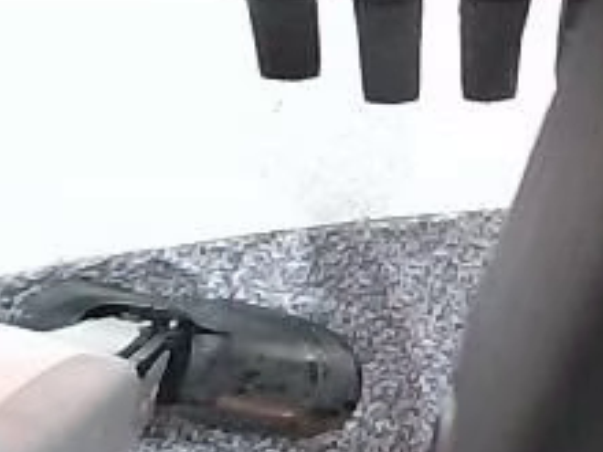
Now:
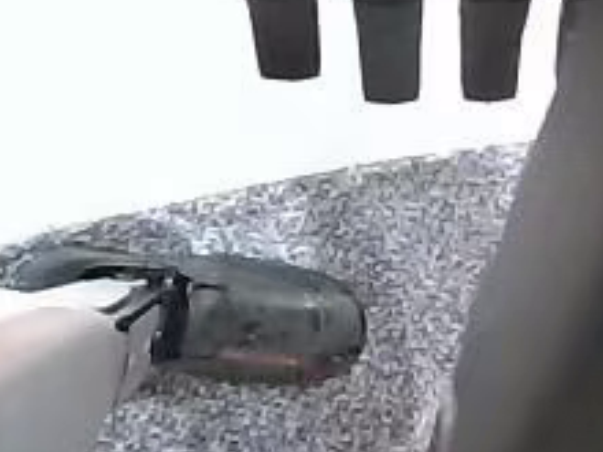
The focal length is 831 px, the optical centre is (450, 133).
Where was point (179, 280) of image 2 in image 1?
[183, 324]
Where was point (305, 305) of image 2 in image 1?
[304, 357]
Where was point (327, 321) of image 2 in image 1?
[324, 375]
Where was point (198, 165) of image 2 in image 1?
[210, 209]
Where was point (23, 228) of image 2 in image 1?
[33, 259]
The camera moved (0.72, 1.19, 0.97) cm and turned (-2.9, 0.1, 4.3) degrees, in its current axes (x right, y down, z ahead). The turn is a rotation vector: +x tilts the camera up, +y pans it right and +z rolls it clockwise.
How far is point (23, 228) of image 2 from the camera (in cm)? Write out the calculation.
Match in image 1: (33, 259)
Lens distortion: small
Without the rotation = (33, 259) rotated by (2.9, -0.1, -4.3) degrees = (43, 247)
Parallax in x = 43 - 23 = 20 px
Pixels from centre = 43 - 450 = -407 px
Depth = (focal length * move right - pixels from centre * move ahead) / parallax = (831 * 0.72 - (-407) * 0.97) / 20 = (598.32 - (-394.79)) / 20 = 993.11 / 20 = 49.7 cm
